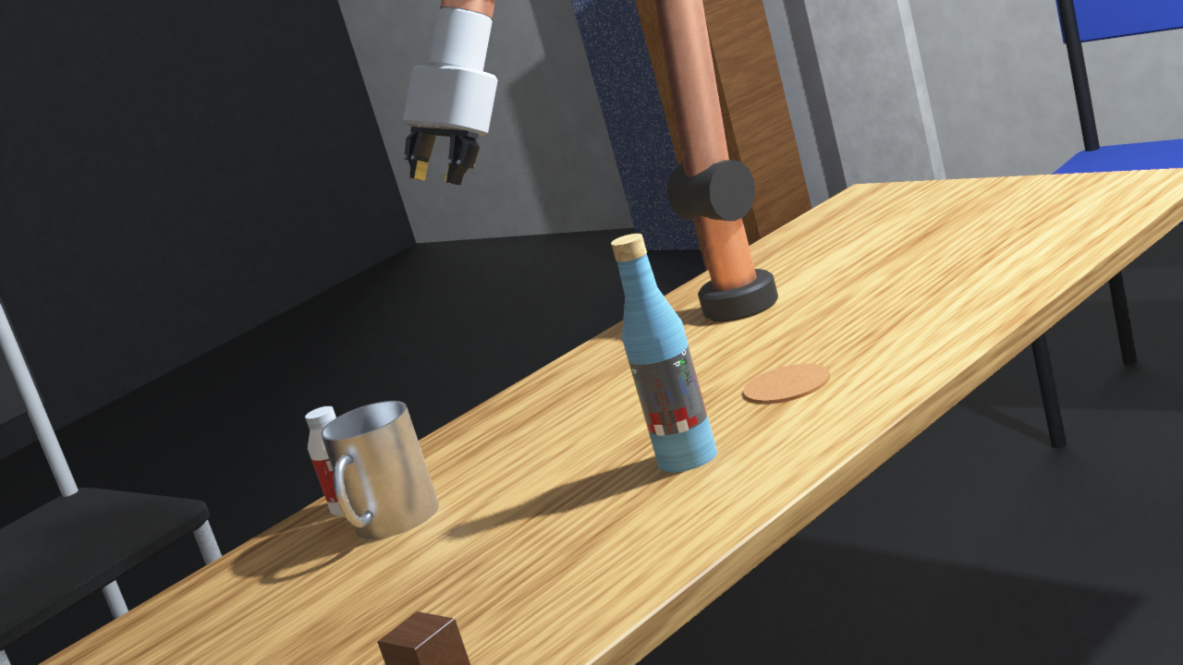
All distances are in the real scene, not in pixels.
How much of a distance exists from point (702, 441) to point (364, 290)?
4199mm

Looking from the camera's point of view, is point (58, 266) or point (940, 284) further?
point (58, 266)

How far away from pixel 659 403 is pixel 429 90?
1.406 ft

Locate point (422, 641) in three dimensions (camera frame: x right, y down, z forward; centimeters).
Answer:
(-13.1, 24.1, 116.1)

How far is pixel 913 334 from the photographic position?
1.621 m

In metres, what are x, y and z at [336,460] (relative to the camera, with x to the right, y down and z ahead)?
(-0.253, 0.127, 1.480)

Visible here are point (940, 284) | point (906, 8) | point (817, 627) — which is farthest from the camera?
point (906, 8)

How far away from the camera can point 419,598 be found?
52.83 inches

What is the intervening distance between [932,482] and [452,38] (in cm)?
158.5

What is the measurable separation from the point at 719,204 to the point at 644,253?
0.404 m

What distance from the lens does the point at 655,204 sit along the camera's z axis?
4826 mm

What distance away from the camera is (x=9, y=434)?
4743mm

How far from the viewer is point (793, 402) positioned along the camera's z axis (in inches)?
60.39

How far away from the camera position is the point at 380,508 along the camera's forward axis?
4.865 ft

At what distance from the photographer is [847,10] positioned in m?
4.234

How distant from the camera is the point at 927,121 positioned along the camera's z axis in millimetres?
4226

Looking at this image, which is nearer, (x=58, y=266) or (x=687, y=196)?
(x=687, y=196)
